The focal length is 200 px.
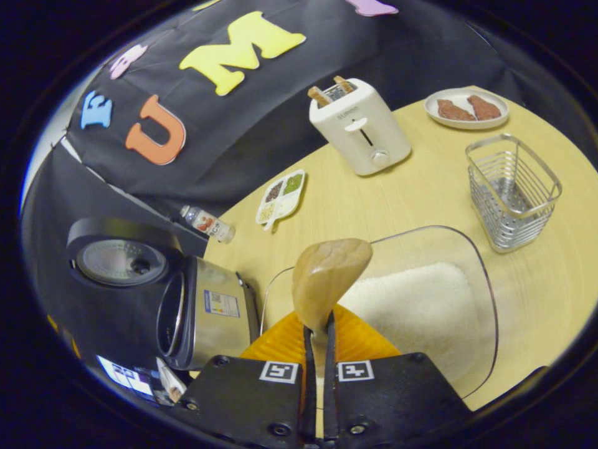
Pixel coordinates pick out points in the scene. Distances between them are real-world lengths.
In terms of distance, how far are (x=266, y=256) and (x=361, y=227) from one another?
23.5 cm

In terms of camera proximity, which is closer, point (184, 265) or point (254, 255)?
point (184, 265)

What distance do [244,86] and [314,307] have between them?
699mm

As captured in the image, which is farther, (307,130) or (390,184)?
(307,130)

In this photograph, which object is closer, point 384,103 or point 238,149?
point 384,103

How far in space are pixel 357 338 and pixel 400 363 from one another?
3.8cm

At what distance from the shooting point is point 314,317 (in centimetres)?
10.3

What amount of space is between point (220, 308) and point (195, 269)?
0.078m

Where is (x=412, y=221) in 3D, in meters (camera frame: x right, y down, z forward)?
(0.157, -0.006, 0.248)

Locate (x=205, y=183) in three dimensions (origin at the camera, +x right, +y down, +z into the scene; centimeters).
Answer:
(-39.7, -19.6, 77.1)

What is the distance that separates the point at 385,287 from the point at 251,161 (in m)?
0.664

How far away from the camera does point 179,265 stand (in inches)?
12.06

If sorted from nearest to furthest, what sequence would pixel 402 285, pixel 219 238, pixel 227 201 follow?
pixel 402 285 < pixel 219 238 < pixel 227 201

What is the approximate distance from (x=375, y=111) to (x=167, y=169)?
826 millimetres

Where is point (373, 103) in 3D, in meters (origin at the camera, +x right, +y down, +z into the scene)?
(0.104, -0.202, 0.229)

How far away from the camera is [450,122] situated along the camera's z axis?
24.3 cm

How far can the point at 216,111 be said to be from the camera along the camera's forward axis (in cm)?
54.7

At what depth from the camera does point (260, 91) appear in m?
0.497

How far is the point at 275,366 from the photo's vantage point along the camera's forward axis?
0.201ft

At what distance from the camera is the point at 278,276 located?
1.250ft

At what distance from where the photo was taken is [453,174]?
0.744 ft

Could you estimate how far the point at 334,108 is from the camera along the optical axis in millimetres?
255

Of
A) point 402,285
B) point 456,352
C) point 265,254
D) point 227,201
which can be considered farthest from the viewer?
point 227,201
